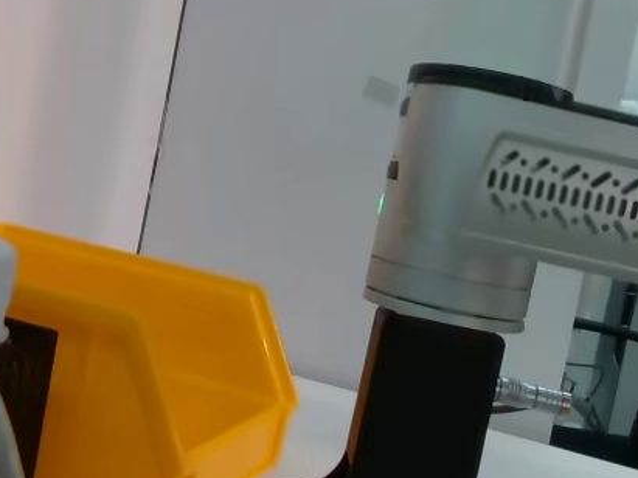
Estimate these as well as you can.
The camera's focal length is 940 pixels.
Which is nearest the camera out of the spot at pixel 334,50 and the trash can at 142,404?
trash can at 142,404
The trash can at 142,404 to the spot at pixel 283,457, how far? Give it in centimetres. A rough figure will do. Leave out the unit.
23
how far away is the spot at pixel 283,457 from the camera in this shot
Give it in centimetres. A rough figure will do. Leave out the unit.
63
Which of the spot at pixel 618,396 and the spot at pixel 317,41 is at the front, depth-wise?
spot at pixel 317,41
